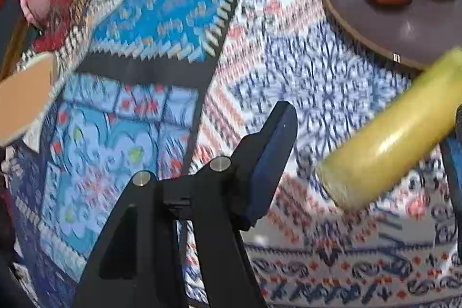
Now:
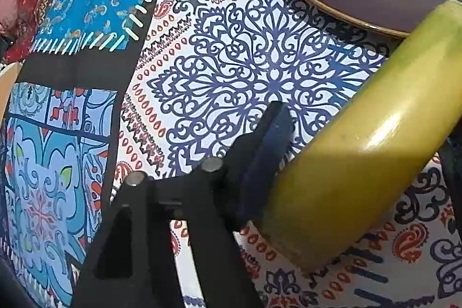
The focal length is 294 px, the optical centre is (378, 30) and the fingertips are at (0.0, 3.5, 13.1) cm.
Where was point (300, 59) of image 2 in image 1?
[347, 78]
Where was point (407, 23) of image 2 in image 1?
[427, 58]
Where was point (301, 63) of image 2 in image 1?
[348, 81]
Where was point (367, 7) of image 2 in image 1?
[397, 44]
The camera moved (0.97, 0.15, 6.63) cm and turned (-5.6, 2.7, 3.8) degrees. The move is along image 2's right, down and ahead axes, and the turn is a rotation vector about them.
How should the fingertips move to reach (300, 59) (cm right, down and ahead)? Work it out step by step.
Same point in image 1: (347, 78)
Lens distortion: small
With the camera's turn undone = (347, 78) rotated by (5.6, -2.7, -3.8) degrees = (336, 51)
Parallax in x = 336 - 300 = 36 px
Pixels from centre = 336 - 378 = -42 px
Depth = (focal length × move right - pixels from centre × move ahead) / parallax = (294 × 0.97 - (-42) × 6.63) / 36 = (285.18 - (-278.46)) / 36 = 563.64 / 36 = 15.7 cm
Right of the camera ≈ -4.3 cm
Down from the camera ≈ 1.6 cm
Offset = (right, down, depth) - fingertips = (-4.3, 1.6, 15.7) - (0.0, 3.5, 13.1) = (-4.3, -1.9, 2.6) cm
Between the fingers? no
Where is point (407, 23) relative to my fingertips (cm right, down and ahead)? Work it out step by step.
Same point in image 1: (427, 58)
Lens distortion: small
With the camera's turn undone = (427, 58) rotated by (5.6, -2.7, -3.8) degrees = (413, 26)
Parallax in x = 413 - 407 = 6 px, too small to triangulate
Depth by eye ≈ 15.2 cm
Right of the camera = (x - centre x) × depth / focal length = (407 - 378) × 15.2 / 294 = 1.5 cm
Down from the camera = (y - centre y) × depth / focal length = (23 - 30) × 15.2 / 294 = -0.4 cm
Offset = (right, down, depth) - fingertips = (1.5, -0.4, 15.2) - (0.0, 3.5, 13.1) = (1.5, -3.9, 2.1) cm
Between the fingers? no
